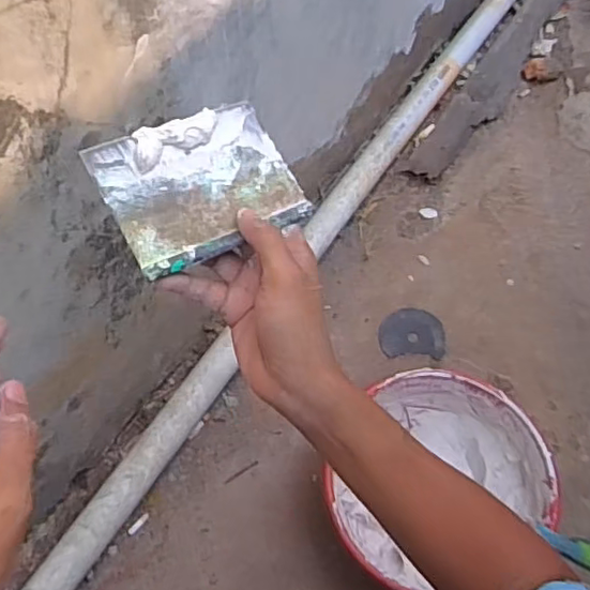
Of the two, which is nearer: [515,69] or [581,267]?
[581,267]

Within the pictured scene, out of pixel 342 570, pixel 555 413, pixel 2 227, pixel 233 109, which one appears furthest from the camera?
pixel 555 413

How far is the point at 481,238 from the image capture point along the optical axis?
100.9 cm

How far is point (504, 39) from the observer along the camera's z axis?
3.996 feet

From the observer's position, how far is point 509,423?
79.1cm

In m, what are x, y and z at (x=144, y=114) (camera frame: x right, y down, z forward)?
(-0.130, -0.155, 0.564)

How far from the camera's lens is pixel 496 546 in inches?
15.70

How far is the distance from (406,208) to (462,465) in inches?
16.14

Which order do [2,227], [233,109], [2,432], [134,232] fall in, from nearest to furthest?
[2,432]
[134,232]
[233,109]
[2,227]

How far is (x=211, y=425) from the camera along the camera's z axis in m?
0.86

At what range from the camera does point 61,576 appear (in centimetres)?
72.3

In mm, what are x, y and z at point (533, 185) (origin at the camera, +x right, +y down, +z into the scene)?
(392, -179, 1068)

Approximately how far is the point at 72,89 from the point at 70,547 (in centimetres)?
51.2

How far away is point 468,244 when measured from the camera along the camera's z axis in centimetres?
100.1

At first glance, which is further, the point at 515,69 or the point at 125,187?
the point at 515,69

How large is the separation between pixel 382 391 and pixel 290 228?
1.409ft

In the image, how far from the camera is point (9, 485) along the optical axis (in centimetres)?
28.5

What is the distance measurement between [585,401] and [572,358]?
0.211 feet

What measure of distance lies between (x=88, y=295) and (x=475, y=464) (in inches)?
19.99

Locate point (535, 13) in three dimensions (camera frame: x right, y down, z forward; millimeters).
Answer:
(463, -541, 1251)

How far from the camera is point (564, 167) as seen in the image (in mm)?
1080

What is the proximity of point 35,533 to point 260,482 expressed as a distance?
0.27 meters
